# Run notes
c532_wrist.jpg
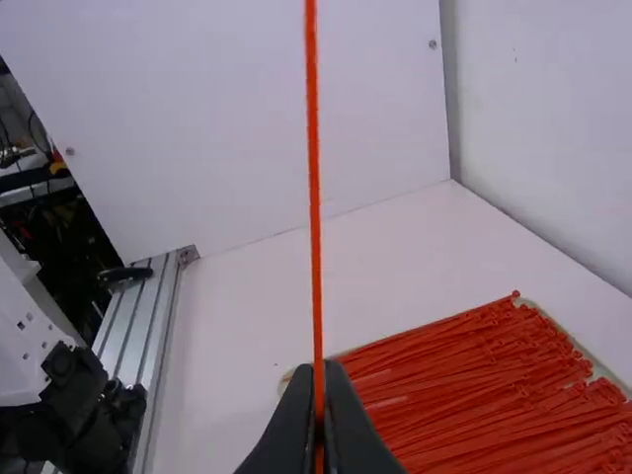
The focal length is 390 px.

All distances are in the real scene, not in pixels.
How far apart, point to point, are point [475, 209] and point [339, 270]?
315 millimeters or so.
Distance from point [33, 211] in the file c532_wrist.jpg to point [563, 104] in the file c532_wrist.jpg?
It's about 1852 millimeters.
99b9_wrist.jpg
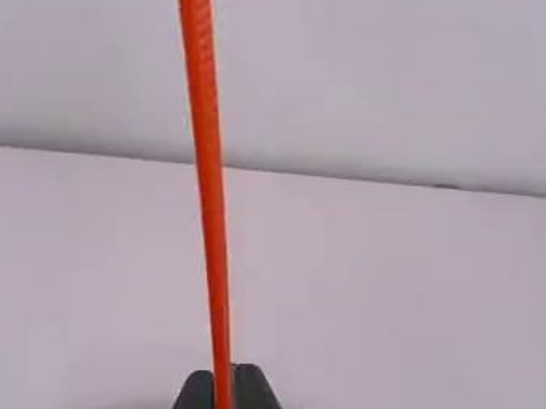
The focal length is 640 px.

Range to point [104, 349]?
Somewhere near 461 millimeters.
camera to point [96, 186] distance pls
I'd estimate 559 millimeters.
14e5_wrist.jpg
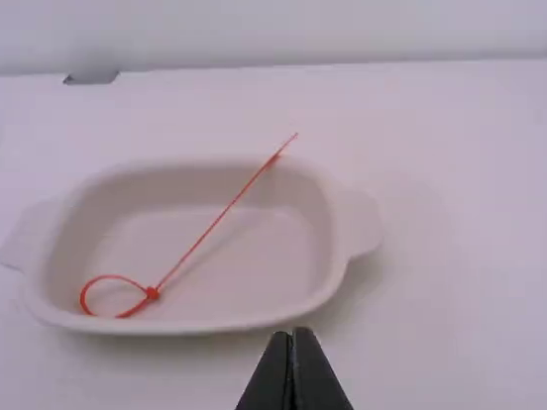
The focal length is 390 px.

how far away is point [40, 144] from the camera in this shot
I'd say 408 millimeters.
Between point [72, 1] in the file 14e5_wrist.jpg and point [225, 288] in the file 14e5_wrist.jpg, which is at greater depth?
Point [72, 1] in the file 14e5_wrist.jpg sits farther back.
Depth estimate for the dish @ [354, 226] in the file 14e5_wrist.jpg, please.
It's 255 millimeters away.
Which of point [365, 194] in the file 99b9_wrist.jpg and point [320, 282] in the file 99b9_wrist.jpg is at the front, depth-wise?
Going with point [320, 282] in the file 99b9_wrist.jpg.
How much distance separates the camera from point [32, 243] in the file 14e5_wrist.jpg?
254 millimeters.
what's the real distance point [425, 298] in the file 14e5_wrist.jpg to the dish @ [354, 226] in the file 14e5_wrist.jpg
About 69 millimeters.
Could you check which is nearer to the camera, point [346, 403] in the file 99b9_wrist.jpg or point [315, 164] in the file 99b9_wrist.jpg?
Point [346, 403] in the file 99b9_wrist.jpg.
